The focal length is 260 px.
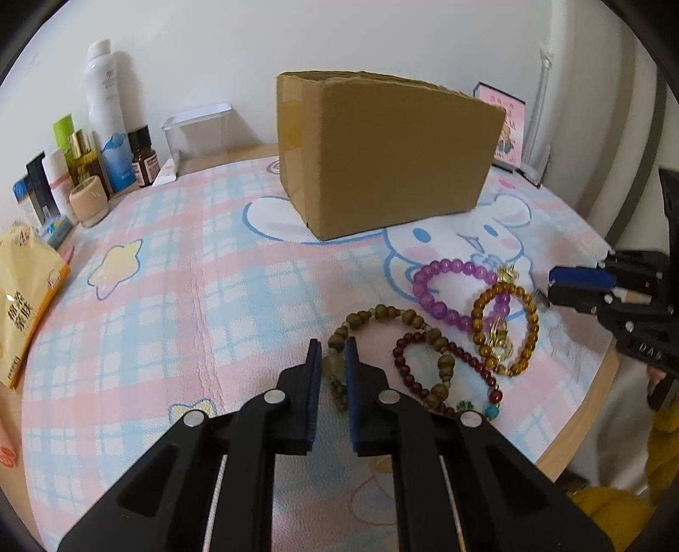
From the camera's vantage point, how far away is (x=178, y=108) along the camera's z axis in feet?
0.871

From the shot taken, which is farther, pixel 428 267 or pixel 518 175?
pixel 518 175

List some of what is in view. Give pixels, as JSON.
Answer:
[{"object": "overlapping dark red bracelet", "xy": [450, 352]}, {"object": "olive wooden-bead bracelet", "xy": [384, 316]}]

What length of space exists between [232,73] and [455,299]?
0.402 metres

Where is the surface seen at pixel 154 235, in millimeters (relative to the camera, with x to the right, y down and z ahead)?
(-158, -42, 186)

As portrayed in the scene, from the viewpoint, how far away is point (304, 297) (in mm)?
154

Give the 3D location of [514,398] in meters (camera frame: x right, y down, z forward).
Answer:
(0.104, 0.066, 0.113)

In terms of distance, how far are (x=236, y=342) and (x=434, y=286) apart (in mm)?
130

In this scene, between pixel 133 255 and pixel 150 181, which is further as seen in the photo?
pixel 150 181

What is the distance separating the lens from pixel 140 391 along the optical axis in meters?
0.101

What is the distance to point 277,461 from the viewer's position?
3.59 inches

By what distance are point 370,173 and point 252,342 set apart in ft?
0.415

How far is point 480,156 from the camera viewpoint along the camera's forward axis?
0.184 metres

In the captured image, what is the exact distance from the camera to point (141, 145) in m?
0.226

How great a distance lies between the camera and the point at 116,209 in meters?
0.219

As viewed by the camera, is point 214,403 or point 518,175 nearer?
point 214,403

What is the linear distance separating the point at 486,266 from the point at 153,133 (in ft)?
1.501

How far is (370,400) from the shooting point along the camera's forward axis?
0.079 m
